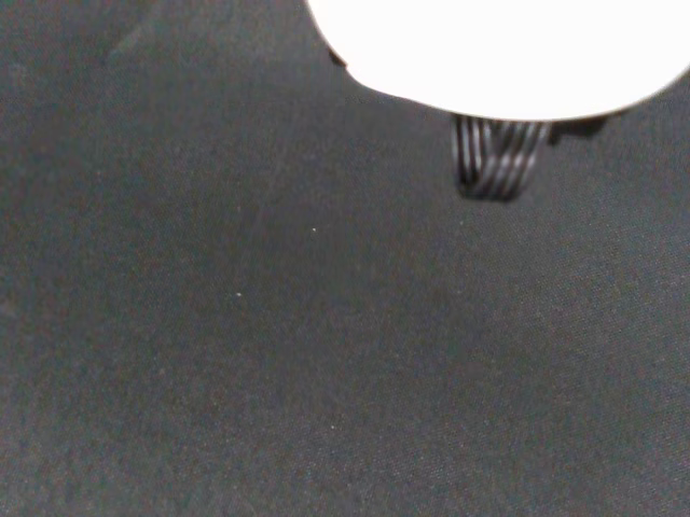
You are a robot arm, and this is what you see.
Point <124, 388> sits 174 millimetres from the camera.
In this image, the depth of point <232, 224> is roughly 183 millimetres.
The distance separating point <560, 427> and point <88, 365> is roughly 126 millimetres.
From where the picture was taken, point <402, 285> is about 183 millimetres away.
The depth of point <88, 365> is 175 millimetres.
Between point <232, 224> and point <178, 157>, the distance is 24 millimetres.
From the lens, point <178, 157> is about 186 millimetres away.
